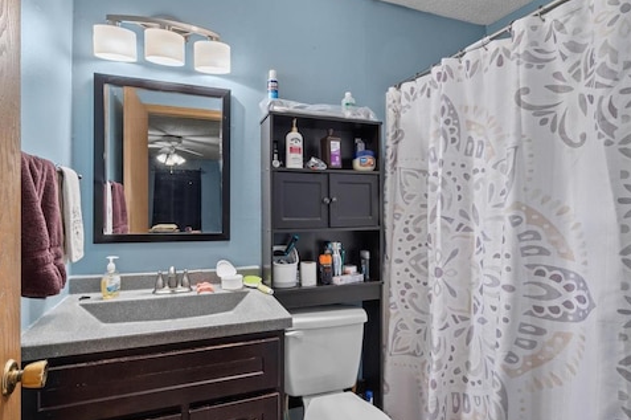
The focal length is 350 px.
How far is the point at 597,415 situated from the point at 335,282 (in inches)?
42.8

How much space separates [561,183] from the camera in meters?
1.13

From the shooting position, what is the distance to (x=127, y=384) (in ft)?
3.41

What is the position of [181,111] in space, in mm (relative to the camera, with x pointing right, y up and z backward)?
(-645, 472, -1654)

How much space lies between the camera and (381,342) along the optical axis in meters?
1.93

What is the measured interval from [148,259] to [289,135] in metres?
0.88

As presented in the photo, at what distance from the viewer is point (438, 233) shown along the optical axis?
1.53m

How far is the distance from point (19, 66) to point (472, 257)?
156cm

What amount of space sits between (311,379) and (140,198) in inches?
45.5

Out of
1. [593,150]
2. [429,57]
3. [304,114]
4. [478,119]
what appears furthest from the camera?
[429,57]

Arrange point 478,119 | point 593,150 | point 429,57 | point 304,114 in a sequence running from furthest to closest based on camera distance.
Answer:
point 429,57 → point 304,114 → point 478,119 → point 593,150

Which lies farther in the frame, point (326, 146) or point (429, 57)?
point (429, 57)

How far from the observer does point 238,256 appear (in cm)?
176

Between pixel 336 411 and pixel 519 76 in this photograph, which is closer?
pixel 519 76

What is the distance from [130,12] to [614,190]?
1974mm

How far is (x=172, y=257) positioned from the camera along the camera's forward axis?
64.7 inches

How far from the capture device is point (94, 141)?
153 cm

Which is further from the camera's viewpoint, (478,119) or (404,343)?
(404,343)

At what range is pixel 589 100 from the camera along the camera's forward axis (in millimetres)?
1046

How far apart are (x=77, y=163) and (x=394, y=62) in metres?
1.79

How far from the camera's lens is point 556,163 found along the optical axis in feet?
3.76

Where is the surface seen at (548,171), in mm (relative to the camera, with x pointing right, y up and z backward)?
(770, 128, -1164)

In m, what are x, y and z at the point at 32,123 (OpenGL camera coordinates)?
(-0.90, 0.27, -1.08)
